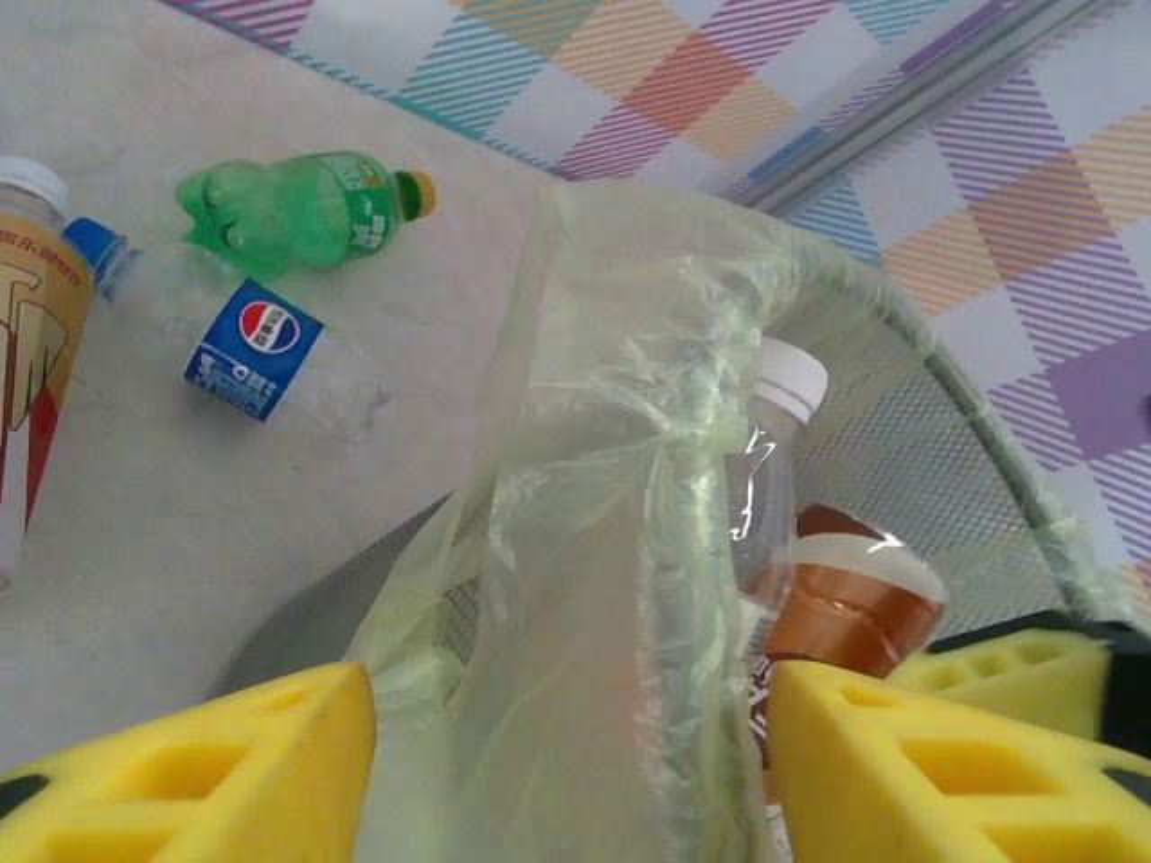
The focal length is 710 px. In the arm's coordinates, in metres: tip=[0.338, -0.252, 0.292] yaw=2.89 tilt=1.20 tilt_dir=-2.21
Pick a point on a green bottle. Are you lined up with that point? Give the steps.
Green bottle: pixel (295, 207)
Going straight down, the gripper lands at: (56, 829)
Gap right in the picture ≈ -0.002 m
Gap up in the picture ≈ 0.279 m
Picture right, in the arm's axes = (cos(yaw), sin(yaw)) = (cos(2.89), sin(2.89)) = (-0.969, 0.249)
Picture up, in the arm's axes = (-sin(yaw), cos(yaw)) = (-0.249, -0.969)
Move = gap right × picture right + gap up × picture up = -0.002 × (-0.969, 0.249) + 0.279 × (-0.249, -0.969) = (-0.068, -0.271) m
Goal = tip + move = (0.338, -0.252) + (-0.068, -0.271) = (0.270, -0.523) m
Distance to move = √((-0.068)² + (-0.271)²) = 0.279 m
Lined up (within 0.02 m)? 0.279 ≥ 0.02, so no
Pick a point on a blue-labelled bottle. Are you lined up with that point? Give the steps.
Blue-labelled bottle: pixel (252, 340)
Going straight down, the gripper lands at: (56, 829)
Gap right in the picture ≈ -0.002 m
Gap up in the picture ≈ 0.191 m
Picture right, in the arm's axes = (cos(yaw), sin(yaw)) = (cos(2.89), sin(2.89)) = (-0.969, 0.249)
Picture up, in the arm's axes = (-sin(yaw), cos(yaw)) = (-0.249, -0.969)
Move = gap right × picture right + gap up × picture up = -0.002 × (-0.969, 0.249) + 0.191 × (-0.249, -0.969) = (-0.046, -0.186) m
Goal = tip + move = (0.338, -0.252) + (-0.046, -0.186) = (0.292, -0.438) m
Distance to move = √((-0.046)² + (-0.186)²) = 0.192 m
Lined up (within 0.02 m)? 0.192 ≥ 0.02, so no
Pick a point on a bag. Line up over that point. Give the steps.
Bag: pixel (594, 594)
Going straight down, the gripper lands at: (56, 829)
Gap right in the picture ≈ 0.009 m
Gap up in the picture ≈ 0.018 m
Picture right, in the arm's axes = (cos(yaw), sin(yaw)) = (cos(2.89), sin(2.89)) = (-0.969, 0.249)
Picture up, in the arm's axes = (-sin(yaw), cos(yaw)) = (-0.249, -0.969)
Move = gap right × picture right + gap up × picture up = 0.009 × (-0.969, 0.249) + 0.018 × (-0.249, -0.969) = (-0.013, -0.015) m
Goal = tip + move = (0.338, -0.252) + (-0.013, -0.015) = (0.325, -0.267) m
Distance to move = √((-0.013)² + (-0.015)²) = 0.01985 m
Already lined up (within 0.02 m)? 0.01985 < 0.02, so yes
